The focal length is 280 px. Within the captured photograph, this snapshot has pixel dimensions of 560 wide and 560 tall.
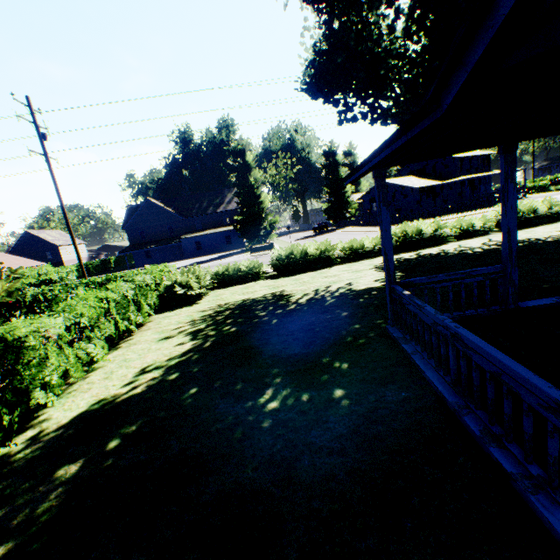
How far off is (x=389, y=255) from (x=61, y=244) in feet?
255

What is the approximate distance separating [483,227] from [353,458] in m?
18.9

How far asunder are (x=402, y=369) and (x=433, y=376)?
0.69m

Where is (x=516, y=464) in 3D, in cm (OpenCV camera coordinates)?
(233, 182, 276)

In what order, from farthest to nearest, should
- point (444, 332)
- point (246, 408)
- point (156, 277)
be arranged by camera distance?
1. point (156, 277)
2. point (246, 408)
3. point (444, 332)

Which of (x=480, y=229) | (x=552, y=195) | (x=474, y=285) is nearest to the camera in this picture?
(x=474, y=285)

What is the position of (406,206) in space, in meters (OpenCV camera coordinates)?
(19.19, -11.09, 42.50)

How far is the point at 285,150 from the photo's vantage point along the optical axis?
254ft

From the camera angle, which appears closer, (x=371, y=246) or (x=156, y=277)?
(x=156, y=277)

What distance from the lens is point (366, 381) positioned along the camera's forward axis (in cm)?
485

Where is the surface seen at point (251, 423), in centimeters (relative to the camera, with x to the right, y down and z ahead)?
(-44, 221, 433)

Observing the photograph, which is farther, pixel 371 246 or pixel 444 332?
pixel 371 246

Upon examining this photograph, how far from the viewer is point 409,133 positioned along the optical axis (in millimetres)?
2721

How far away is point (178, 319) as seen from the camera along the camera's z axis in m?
10.9

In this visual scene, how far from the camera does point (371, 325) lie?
7.11 m

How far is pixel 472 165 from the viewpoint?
4688 centimetres

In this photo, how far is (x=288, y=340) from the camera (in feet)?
23.2

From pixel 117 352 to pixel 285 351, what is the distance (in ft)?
18.0

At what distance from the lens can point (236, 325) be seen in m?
9.00

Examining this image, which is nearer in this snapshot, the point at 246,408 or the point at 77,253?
the point at 246,408

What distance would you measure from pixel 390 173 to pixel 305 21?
73.3 metres

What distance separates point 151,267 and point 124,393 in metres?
10.4

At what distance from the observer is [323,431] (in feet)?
12.8
